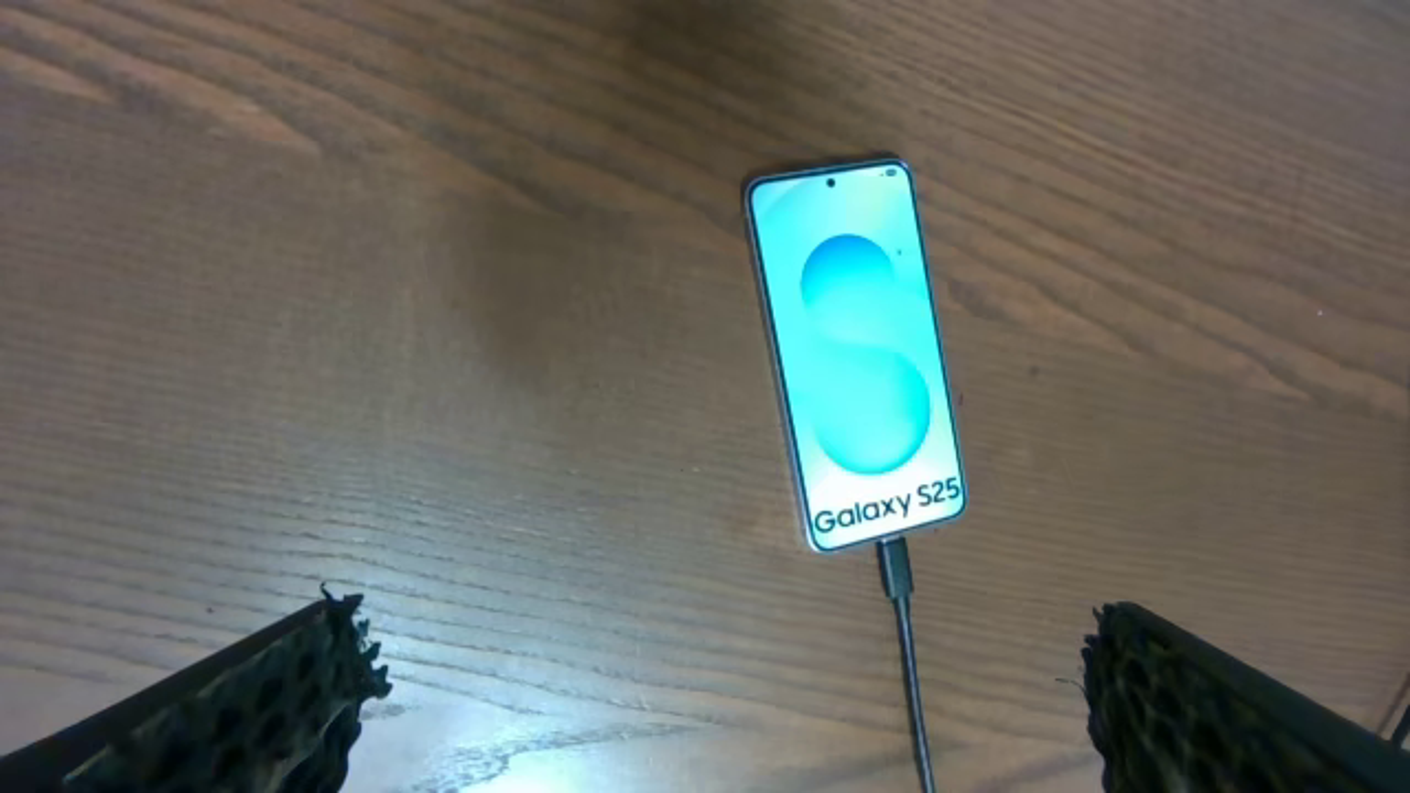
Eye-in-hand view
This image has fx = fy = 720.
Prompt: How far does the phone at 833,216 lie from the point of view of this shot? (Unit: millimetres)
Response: 274 mm

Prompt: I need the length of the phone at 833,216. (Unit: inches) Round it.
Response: 6 in

